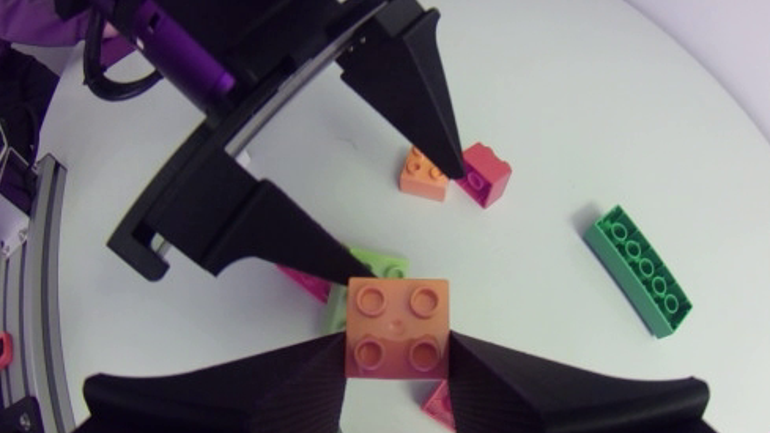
Compared to 0.05m, is the orange two-by-two brick near column 399, row 328 wider?
A: Yes B: No
Answer: B
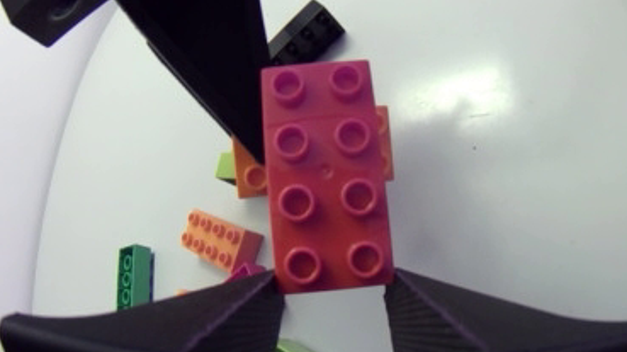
Compared to 0.017m, is the red eight-stud brick near column 323, row 177 wider?
A: No B: Yes
Answer: B
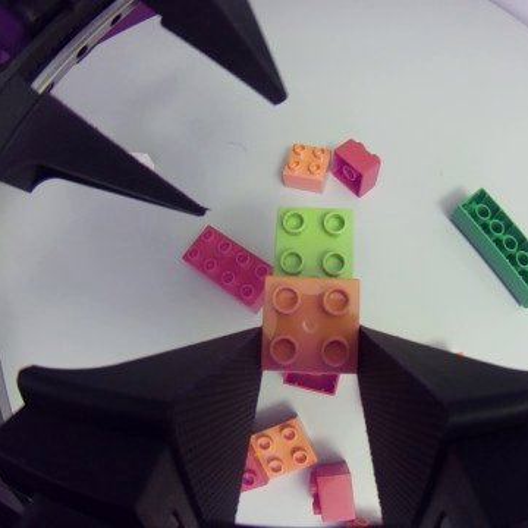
Compared to 0.05m, is the orange brick near column 308, row 326 wider?
A: No B: Yes
Answer: A
